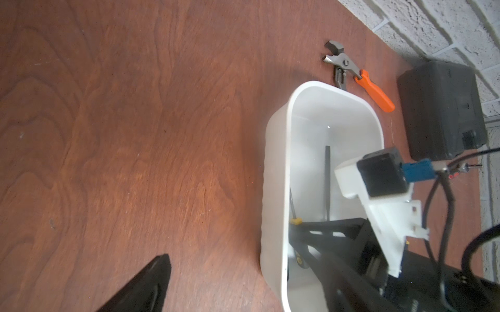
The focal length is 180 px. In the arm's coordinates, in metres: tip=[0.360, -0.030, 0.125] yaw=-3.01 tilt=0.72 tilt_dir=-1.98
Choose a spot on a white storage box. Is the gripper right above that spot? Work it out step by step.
White storage box: at (323, 117)
Spot straight below the gripper: (205, 217)
Offset right in the image ≈ 0.174 m
Offset up in the image ≈ 0.130 m
Image right, in the arm's axes = (cos(yaw), sin(yaw)) = (cos(-3.01), sin(-3.01)) = (-0.991, -0.131)
Image up, in the arm's axes = (-sin(yaw), cos(yaw)) = (0.131, -0.991)
Move = offset right × image right + offset up × image up = 0.174 × (-0.991, -0.131) + 0.130 × (0.131, -0.991) = (-0.155, -0.152) m
Goal = tip + move = (0.360, -0.030) + (-0.155, -0.152) = (0.205, -0.182) m
Distance to move = √((-0.155)² + (-0.152)²) = 0.217 m
Lined up (within 0.02 m)? 0.217 ≥ 0.02, so no
